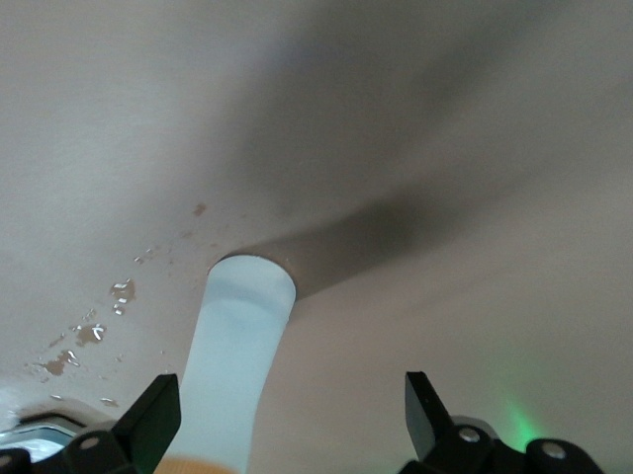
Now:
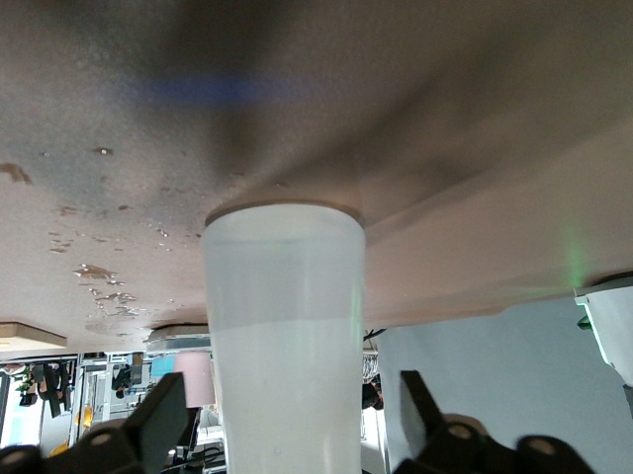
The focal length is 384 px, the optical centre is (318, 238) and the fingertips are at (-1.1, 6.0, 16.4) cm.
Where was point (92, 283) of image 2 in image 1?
[103, 303]
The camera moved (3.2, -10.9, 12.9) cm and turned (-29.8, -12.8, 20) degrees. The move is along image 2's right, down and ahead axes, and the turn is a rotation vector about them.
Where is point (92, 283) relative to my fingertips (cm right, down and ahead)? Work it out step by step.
Same point in image 1: (103, 303)
Lens distortion: small
Without the rotation = (103, 303) rotated by (29.8, 12.8, -20) degrees = (202, 156)
Shift in y = 156 - 283 = -127 px
Pixels from centre = 156 - 238 = -82 px
Depth = (focal length * move down - pixels from centre * move ahead) / shift = (384 * (-10.9) - (-82) * 12.9) / (-127) = (-4185.6 - (-1057.8)) / (-127) = -3127.8 / (-127) = 24.6 cm
Right of the camera ≈ -14.7 cm
Down from the camera ≈ 2.9 cm
Offset = (right, down, depth) - fingertips = (-14.7, 2.9, 24.6) - (-1.1, 6.0, 16.4) = (-13.6, -3.1, 8.2) cm
Between the fingers? no
